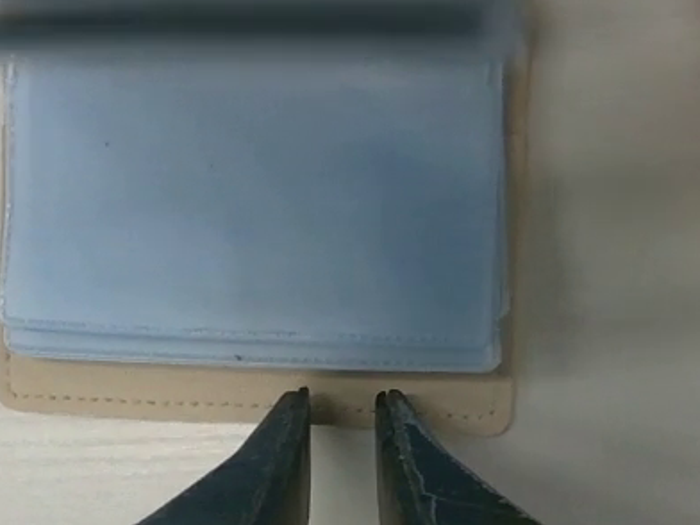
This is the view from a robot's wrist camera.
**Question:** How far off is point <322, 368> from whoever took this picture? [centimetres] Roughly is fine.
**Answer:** Around 15 cm.

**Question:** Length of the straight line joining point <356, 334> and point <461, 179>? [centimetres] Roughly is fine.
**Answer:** It comes to 3 cm.

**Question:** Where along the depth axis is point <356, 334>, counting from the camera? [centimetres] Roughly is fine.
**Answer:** Maybe 14 cm.

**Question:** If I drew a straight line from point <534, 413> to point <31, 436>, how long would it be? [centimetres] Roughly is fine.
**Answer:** About 11 cm apart.

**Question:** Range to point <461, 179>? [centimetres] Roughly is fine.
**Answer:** It's roughly 14 cm from the lens.

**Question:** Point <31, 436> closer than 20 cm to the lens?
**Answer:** yep

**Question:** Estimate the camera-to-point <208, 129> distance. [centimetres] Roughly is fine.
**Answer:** 15 cm from the camera.

